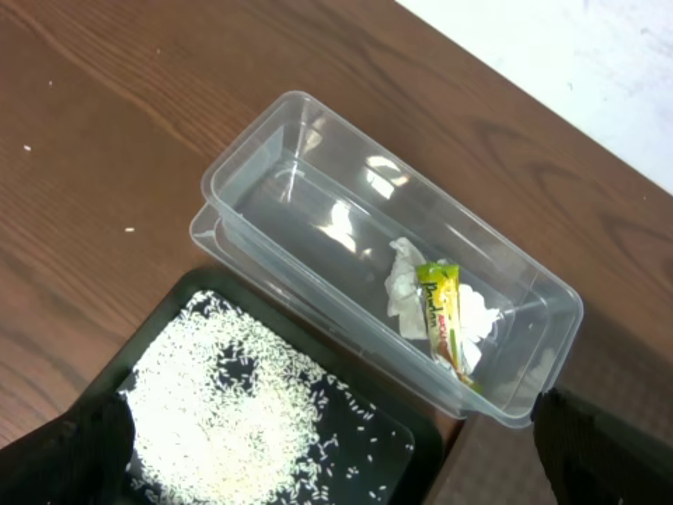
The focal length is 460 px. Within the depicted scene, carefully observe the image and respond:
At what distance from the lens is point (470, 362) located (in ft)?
1.433

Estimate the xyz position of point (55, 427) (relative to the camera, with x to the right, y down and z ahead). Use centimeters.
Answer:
(-4.7, 2.9, 7.4)

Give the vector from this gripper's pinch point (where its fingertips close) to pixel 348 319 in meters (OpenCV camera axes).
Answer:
(0.013, 0.025, 0.311)

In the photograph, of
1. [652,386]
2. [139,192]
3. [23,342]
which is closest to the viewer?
[23,342]

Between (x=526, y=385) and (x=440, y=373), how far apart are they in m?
0.076

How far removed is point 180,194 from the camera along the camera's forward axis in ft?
1.492

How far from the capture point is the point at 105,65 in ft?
1.597

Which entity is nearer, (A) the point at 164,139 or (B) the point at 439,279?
(B) the point at 439,279

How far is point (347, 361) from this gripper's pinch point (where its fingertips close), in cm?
34.2

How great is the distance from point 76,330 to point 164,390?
0.094m

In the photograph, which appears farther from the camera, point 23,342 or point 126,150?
point 126,150

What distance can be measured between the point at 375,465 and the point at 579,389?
0.234 metres

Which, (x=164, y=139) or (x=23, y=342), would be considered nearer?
(x=23, y=342)

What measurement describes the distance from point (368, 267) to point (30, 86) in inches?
15.47

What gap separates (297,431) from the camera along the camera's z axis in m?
0.401

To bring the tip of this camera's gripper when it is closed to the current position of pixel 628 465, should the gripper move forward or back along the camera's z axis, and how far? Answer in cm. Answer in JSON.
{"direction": "back", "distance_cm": 2.8}

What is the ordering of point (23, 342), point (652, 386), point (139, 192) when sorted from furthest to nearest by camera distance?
1. point (652, 386)
2. point (139, 192)
3. point (23, 342)

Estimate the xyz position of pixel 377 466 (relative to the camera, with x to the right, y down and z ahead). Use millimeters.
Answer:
(37, 191, 406)

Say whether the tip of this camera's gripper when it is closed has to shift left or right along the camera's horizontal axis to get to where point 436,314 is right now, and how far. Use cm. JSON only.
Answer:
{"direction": "right", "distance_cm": 9.4}

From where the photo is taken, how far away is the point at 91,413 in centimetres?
8.1

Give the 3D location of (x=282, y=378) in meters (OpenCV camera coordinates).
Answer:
(-0.049, 0.114, 0.413)

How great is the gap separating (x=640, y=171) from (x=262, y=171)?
504 mm

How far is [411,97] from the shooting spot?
1.853 feet

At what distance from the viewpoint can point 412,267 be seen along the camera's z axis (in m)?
0.440

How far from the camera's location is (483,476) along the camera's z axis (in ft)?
1.388

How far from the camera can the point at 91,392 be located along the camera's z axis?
0.373 m
